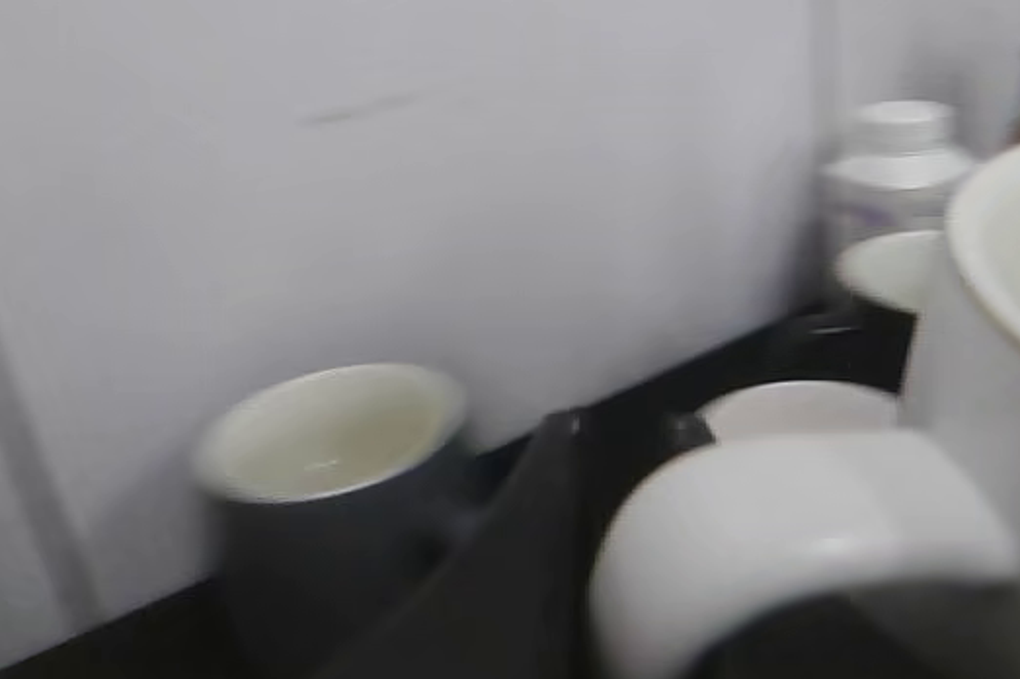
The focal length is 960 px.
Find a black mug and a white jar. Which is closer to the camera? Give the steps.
Black mug: pixel (324, 502), depth ~ 26.5 cm
White jar: pixel (902, 168), depth ~ 41.8 cm
Compare the depths: 26.5 < 41.8
Closer: black mug
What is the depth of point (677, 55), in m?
0.424
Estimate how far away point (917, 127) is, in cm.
42.0
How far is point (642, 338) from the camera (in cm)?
44.5
